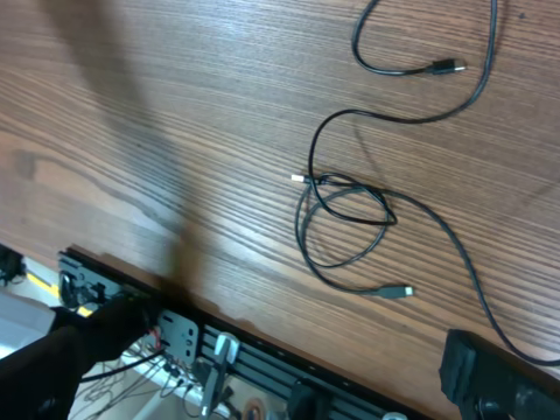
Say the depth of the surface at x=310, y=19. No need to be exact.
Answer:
0.32 metres
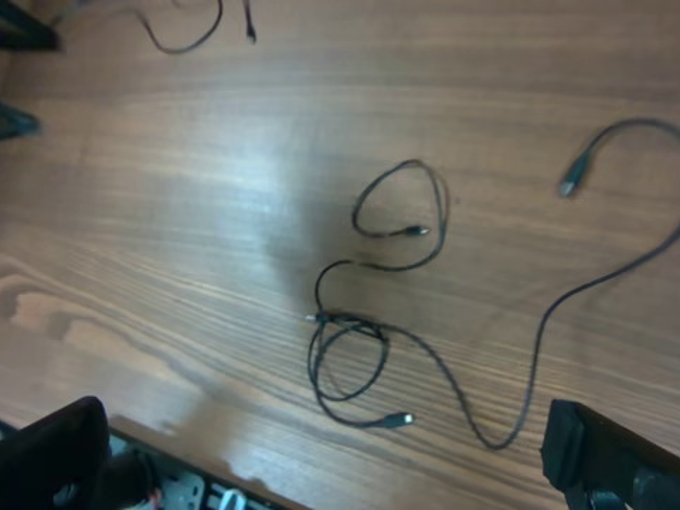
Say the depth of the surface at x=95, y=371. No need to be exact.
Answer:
0.63 metres
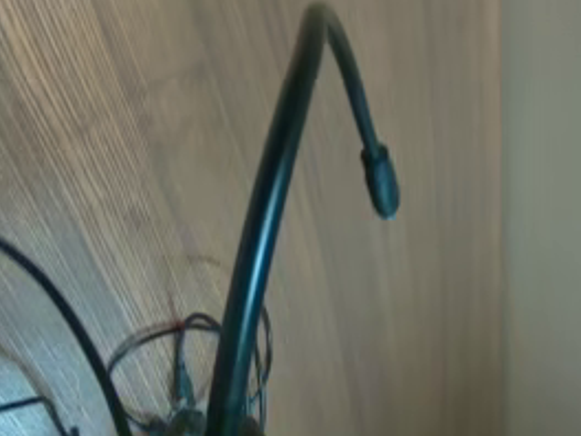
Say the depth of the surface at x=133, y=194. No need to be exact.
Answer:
0.38 metres
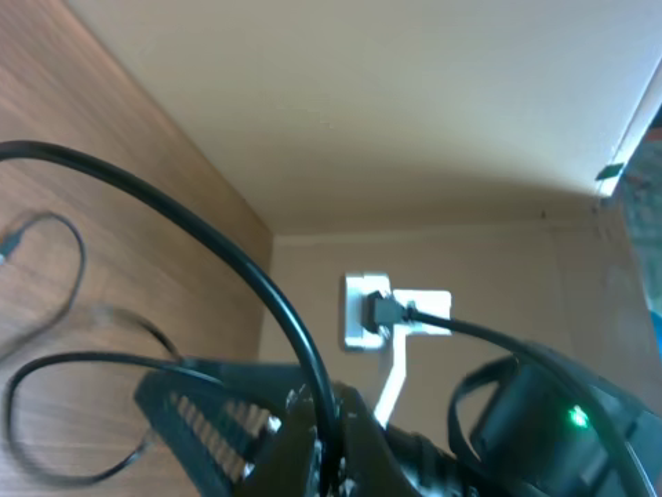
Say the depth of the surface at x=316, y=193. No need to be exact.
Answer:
0.94 metres
